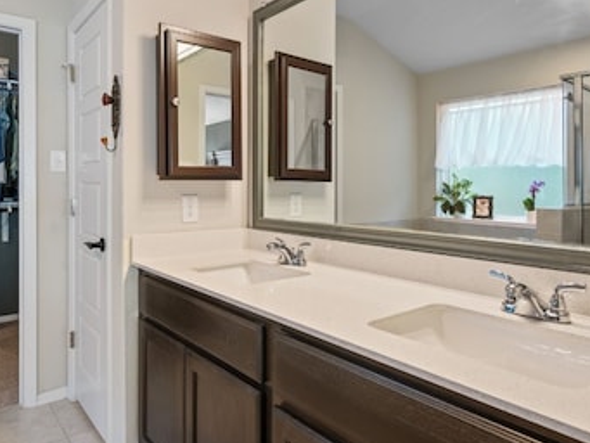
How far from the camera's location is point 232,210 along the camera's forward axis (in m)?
2.20

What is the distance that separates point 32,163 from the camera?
2.47 metres

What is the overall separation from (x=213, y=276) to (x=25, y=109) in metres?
1.60

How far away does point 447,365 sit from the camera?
2.72 feet

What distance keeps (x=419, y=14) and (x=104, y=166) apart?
1481 mm

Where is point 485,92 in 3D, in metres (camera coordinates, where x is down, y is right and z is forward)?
(-0.39, 0.57, 1.33)

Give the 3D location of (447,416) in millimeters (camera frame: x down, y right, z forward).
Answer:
(329, 261, 807)

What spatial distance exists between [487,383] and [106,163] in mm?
1798

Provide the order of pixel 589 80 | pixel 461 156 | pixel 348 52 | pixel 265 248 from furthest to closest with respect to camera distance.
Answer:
pixel 265 248 → pixel 348 52 → pixel 461 156 → pixel 589 80

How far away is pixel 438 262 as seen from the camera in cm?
143

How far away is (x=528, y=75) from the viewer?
4.01 ft

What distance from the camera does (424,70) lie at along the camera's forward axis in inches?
57.6

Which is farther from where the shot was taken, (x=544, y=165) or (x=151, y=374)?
(x=151, y=374)

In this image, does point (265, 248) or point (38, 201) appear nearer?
point (265, 248)

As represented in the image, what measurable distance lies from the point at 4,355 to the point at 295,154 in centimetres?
267

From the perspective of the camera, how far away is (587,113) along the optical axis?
1122 millimetres

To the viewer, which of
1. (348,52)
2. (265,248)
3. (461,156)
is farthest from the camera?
(265,248)

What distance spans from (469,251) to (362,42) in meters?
0.88

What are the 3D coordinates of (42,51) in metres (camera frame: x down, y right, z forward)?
(-0.96, -1.42, 2.47)

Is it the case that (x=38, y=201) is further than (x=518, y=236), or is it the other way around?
(x=38, y=201)

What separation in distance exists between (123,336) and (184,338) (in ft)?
1.63

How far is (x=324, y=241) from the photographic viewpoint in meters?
1.86

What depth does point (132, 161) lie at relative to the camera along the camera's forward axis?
1.88 meters
